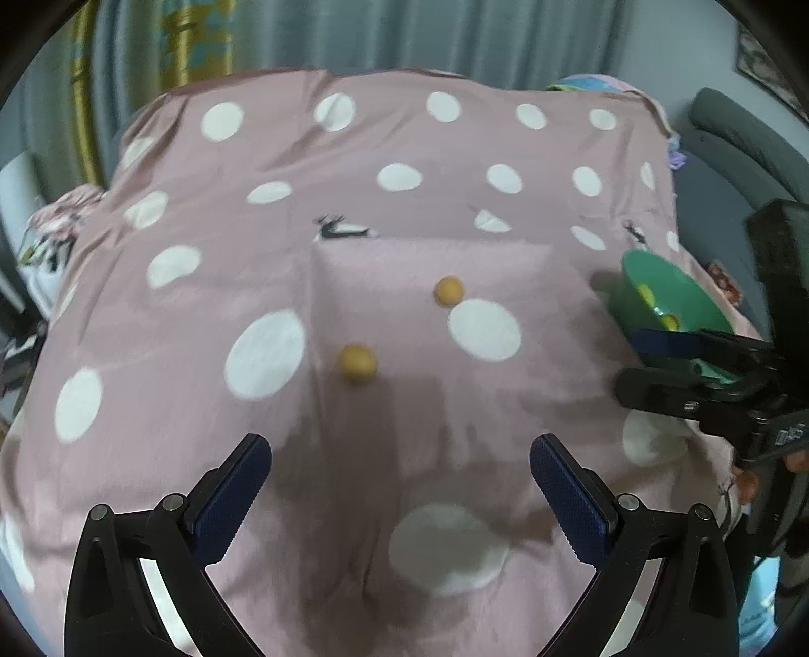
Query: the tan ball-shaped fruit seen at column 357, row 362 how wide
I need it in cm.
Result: 2.7 cm
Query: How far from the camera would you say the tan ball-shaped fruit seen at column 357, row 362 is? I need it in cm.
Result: 20.7 cm
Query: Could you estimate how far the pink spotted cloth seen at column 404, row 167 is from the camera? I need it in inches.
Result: 17.7 in
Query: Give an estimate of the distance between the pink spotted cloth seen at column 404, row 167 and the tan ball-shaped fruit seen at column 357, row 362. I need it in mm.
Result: 388 mm
